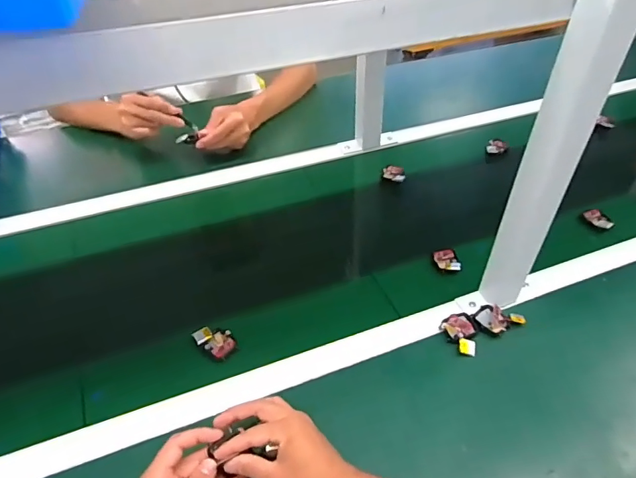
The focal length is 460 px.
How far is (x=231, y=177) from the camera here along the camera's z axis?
2.932ft

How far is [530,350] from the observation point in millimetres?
563

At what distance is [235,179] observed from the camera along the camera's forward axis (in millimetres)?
888

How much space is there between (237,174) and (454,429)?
1.954 feet

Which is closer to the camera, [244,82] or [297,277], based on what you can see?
[297,277]

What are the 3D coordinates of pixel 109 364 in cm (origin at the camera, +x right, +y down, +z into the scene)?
(-25.6, 15.6, 57.2)

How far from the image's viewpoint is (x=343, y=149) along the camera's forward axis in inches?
35.65

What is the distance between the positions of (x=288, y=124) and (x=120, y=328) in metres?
0.53

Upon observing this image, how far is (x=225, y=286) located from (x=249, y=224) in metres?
0.12

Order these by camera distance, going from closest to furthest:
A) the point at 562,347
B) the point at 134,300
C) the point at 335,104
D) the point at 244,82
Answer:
the point at 562,347
the point at 134,300
the point at 335,104
the point at 244,82

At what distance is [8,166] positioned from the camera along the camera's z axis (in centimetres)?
91.5

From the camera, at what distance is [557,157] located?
1.495ft

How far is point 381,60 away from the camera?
80.0cm

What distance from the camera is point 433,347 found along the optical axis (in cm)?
57.2

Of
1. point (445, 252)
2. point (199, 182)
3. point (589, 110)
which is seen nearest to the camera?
point (589, 110)

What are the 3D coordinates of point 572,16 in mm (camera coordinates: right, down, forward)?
(218, -189, 400)

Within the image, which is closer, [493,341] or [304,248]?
[493,341]

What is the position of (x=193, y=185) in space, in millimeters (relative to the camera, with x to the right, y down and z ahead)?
(-230, -96, 886)

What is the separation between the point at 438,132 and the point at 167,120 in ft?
1.61

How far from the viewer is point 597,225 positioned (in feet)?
2.34

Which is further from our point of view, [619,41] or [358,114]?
[358,114]

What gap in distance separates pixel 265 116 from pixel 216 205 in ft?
0.75

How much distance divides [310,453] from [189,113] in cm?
91.6
